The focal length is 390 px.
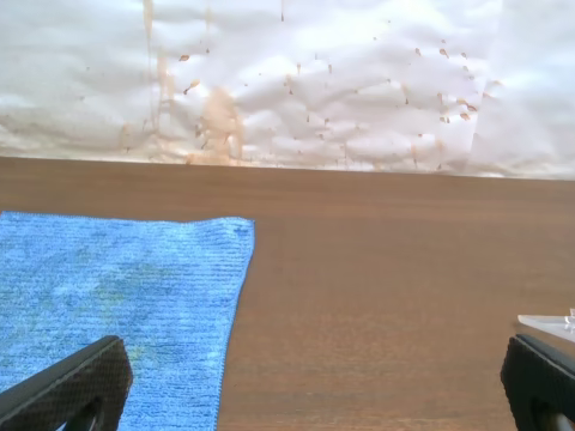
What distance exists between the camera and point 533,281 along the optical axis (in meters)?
0.38

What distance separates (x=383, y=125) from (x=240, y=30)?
24.5 centimetres

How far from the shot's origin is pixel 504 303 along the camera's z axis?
355 millimetres

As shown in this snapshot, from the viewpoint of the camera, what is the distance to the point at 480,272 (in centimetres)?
39.5

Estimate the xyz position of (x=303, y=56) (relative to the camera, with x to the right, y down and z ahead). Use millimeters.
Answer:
(24, -224, 546)

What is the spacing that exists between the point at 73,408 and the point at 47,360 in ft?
0.84

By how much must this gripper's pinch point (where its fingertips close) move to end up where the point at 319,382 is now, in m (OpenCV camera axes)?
(0.018, 0.086, 0.186)

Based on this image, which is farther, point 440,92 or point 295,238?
point 440,92

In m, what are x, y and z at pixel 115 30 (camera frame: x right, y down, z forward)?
(-0.237, -0.257, 0.549)

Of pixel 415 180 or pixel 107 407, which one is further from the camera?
pixel 415 180

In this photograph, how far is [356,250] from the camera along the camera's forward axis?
16.80 inches

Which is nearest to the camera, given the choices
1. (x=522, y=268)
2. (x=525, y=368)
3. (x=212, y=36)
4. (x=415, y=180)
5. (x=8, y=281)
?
(x=525, y=368)

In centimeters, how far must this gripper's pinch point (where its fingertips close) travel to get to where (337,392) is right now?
20.3

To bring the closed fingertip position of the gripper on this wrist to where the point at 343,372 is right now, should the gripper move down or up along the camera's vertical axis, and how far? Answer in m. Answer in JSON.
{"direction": "down", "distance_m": 0.083}

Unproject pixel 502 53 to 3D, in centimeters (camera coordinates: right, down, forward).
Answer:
(30.2, -22.8, 52.7)

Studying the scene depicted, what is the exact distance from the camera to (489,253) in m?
0.42

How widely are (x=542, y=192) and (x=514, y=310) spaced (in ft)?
0.98

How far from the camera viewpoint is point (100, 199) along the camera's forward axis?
516mm

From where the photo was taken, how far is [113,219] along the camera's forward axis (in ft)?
1.53

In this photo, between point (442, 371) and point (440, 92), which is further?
point (440, 92)

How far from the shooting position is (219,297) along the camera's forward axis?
35.3cm

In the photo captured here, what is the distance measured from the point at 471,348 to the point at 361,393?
0.10 meters

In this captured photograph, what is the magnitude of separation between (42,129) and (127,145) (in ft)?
0.43

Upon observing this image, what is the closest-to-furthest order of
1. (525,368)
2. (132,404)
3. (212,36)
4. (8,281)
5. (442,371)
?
(525,368), (132,404), (442,371), (8,281), (212,36)

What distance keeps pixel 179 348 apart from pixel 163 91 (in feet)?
1.34

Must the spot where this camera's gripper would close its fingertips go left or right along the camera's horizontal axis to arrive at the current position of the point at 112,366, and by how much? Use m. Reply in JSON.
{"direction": "left", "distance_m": 0.047}

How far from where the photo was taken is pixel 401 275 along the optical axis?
0.39 metres
